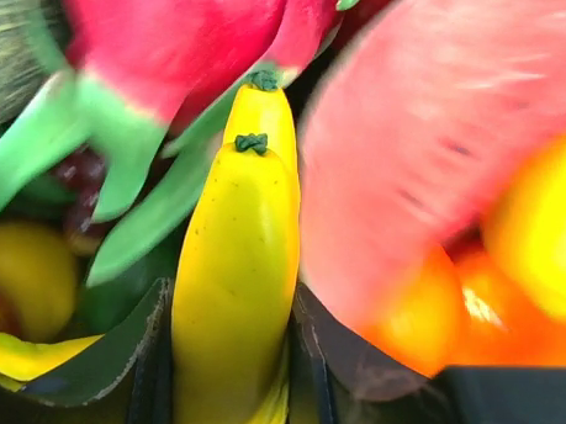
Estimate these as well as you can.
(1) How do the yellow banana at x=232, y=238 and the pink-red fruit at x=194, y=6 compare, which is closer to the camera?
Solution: The yellow banana.
